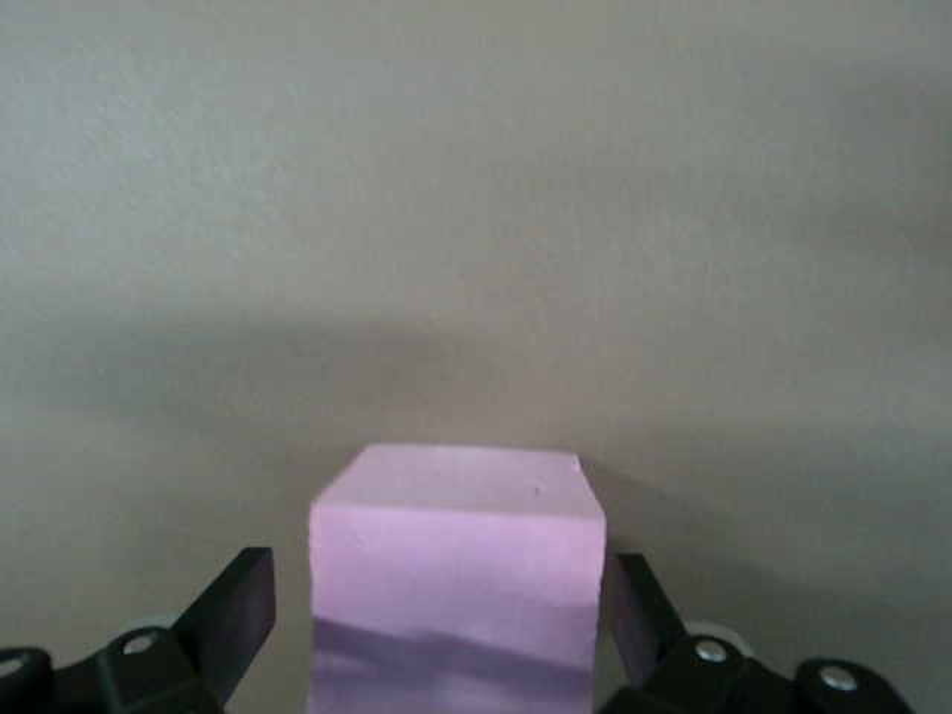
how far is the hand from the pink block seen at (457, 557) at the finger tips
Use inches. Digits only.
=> 1.8
